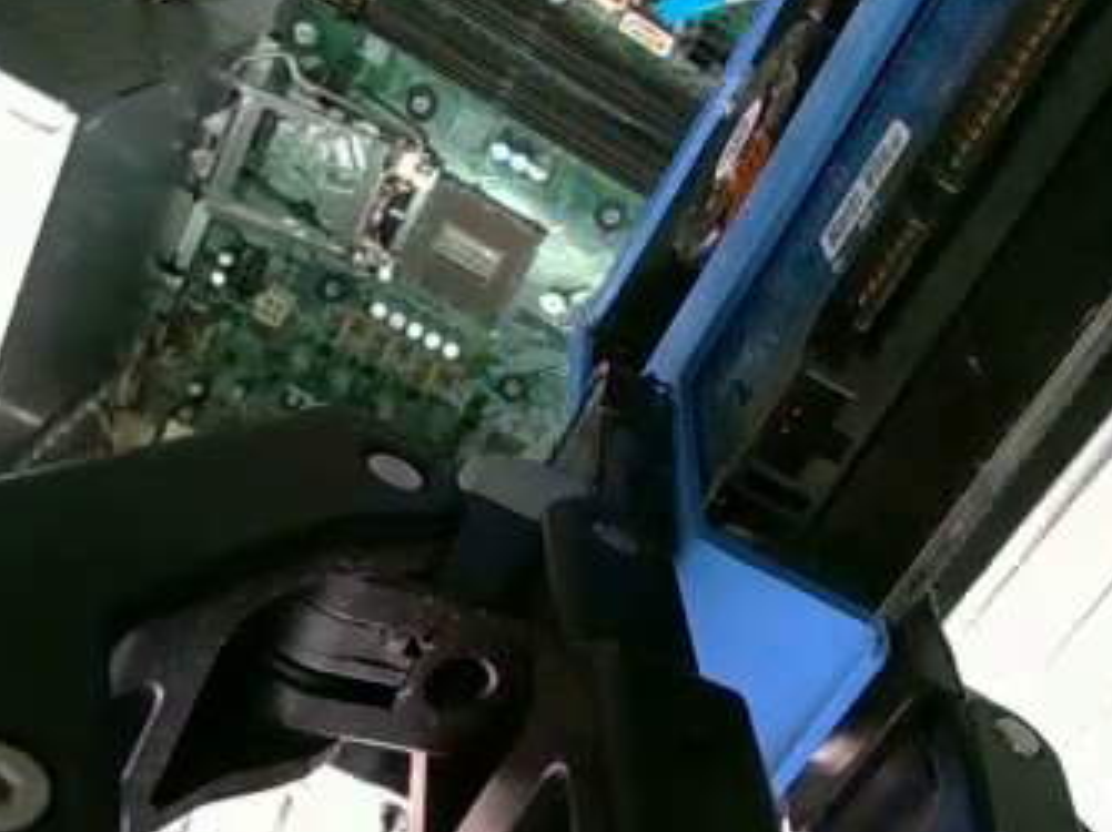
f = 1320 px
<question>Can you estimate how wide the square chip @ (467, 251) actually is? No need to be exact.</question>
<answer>The physical width of the square chip @ (467, 251) comes out to 4 centimeters.</answer>
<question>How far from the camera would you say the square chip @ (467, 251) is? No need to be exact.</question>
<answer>The z-distance from the camera to the square chip @ (467, 251) is 47 centimeters.</answer>
